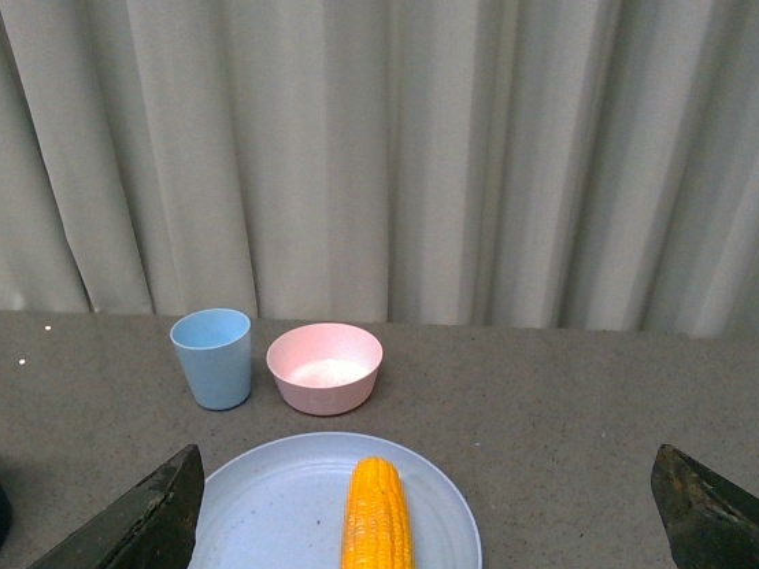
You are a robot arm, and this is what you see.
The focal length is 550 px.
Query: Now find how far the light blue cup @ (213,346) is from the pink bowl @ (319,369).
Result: About 118 mm.
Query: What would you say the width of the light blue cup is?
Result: Looks like 66 mm.
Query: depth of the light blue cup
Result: The camera is 570 mm from the light blue cup.
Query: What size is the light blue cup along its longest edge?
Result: About 103 mm, I think.
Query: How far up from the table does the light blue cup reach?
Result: Its top is 83 mm up.
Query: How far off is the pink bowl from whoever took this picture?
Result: 609 mm, roughly.
